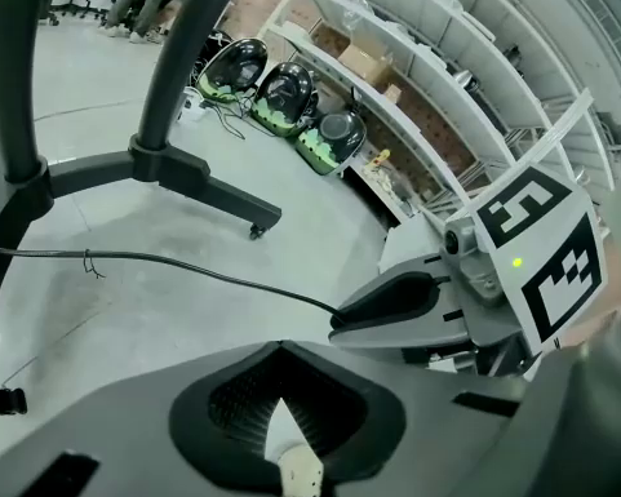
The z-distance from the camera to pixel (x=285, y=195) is 28.9 inches.
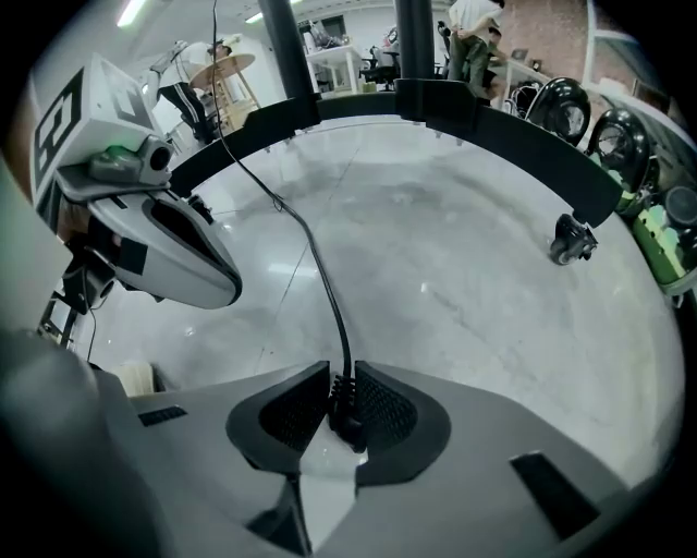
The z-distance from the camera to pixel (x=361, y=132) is 16.6 inches.
